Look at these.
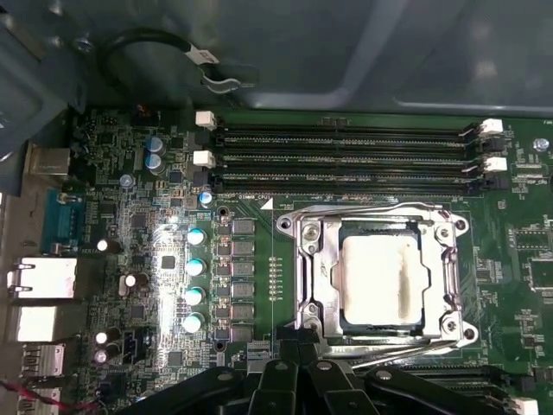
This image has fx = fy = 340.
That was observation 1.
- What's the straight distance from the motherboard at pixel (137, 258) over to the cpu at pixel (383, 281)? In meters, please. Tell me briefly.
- Around 0.124m, point to point.
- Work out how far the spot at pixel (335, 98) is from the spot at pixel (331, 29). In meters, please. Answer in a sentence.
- I'd say 0.054m.
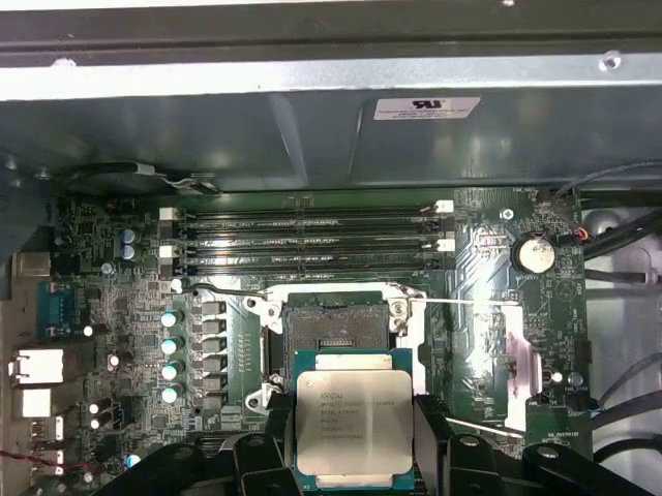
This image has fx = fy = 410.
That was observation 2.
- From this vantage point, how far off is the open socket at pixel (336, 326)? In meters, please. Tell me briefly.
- Close to 0.229m.
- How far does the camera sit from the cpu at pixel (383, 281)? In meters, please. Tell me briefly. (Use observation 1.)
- Close to 0.170m.
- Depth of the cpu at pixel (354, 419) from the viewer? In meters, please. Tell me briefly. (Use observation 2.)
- Estimated at 0.144m.
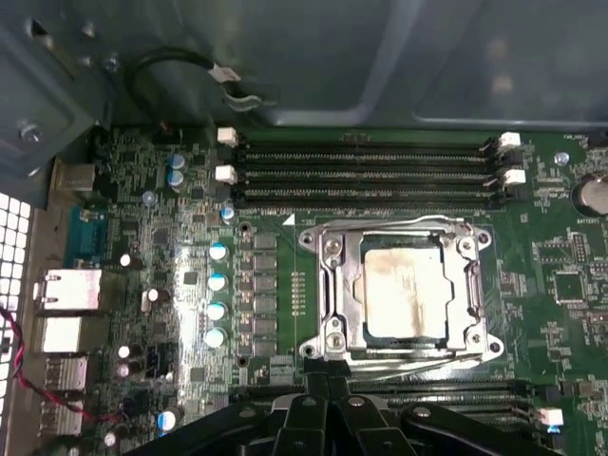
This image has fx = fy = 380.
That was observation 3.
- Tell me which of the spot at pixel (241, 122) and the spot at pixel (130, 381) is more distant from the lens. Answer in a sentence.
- The spot at pixel (241, 122) is the farther one.
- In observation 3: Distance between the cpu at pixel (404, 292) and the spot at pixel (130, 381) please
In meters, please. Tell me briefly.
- Estimated: 0.140m.
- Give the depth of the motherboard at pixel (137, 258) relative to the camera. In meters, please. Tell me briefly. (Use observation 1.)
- Estimated at 0.172m.
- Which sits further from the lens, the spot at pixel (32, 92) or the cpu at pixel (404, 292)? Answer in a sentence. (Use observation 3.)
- The cpu at pixel (404, 292) is further away.
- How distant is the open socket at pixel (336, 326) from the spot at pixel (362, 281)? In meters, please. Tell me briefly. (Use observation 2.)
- Looks like 0.029m.
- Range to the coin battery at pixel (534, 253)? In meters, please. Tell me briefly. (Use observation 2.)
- Around 0.227m.
